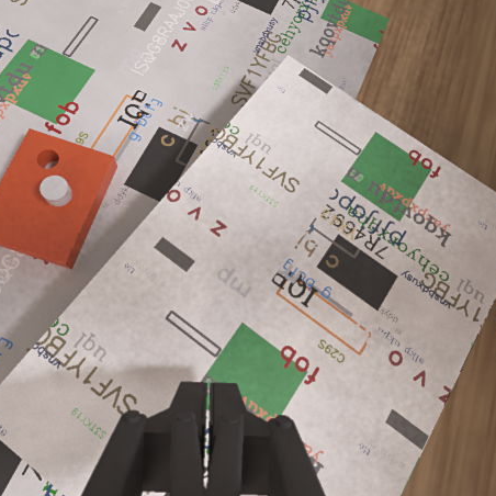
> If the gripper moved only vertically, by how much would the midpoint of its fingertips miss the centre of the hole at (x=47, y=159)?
6 in
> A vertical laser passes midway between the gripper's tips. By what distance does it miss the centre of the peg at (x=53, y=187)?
5 in
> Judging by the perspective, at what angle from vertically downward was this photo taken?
19 degrees
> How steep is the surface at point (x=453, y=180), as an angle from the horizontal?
0 degrees
